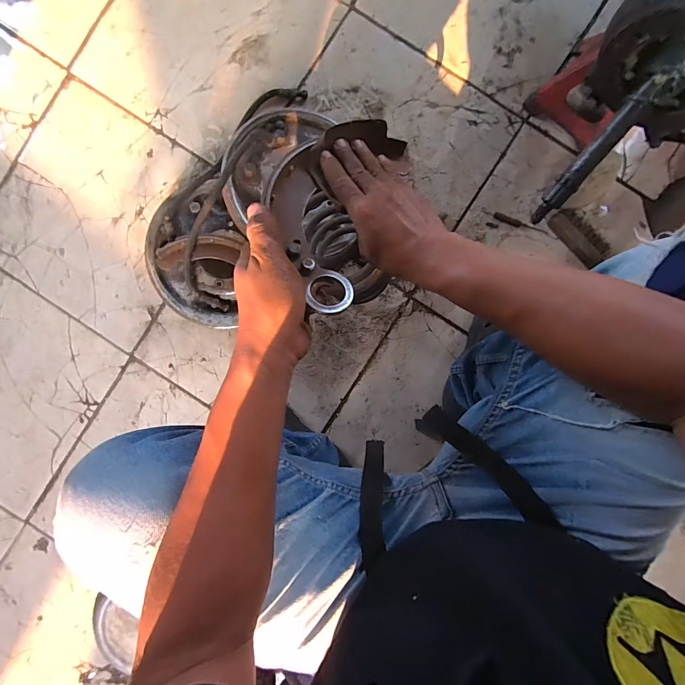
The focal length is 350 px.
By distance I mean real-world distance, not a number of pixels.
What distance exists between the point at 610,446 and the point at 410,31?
782mm

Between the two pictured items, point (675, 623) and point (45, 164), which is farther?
point (45, 164)

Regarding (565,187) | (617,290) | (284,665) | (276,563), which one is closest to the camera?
(617,290)

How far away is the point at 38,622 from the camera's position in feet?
2.374

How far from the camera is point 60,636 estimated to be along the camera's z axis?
28.74 inches

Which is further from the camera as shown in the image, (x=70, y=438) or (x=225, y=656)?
(x=70, y=438)

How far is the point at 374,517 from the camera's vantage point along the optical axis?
14.38 inches

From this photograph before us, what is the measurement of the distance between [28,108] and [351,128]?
746mm

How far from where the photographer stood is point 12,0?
671 millimetres

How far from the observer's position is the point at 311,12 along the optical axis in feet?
2.177

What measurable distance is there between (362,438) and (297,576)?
15.36 inches

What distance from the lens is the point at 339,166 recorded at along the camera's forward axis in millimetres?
343

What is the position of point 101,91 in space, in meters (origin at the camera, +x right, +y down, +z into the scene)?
(-0.468, -0.487, 0.678)

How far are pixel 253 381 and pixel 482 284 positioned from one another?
197 millimetres

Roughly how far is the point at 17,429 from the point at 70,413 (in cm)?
11.1

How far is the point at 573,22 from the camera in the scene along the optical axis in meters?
0.660

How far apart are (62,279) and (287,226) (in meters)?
0.643

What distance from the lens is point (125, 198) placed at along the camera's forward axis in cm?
69.0

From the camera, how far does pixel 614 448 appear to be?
29.7 centimetres

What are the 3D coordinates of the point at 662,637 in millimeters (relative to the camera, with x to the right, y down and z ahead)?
(150, 138, 163)

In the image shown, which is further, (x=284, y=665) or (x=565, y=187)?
(x=565, y=187)

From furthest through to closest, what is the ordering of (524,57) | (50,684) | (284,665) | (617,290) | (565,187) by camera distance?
(50,684), (524,57), (565,187), (284,665), (617,290)

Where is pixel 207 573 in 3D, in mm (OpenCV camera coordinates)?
(-92, 157, 237)
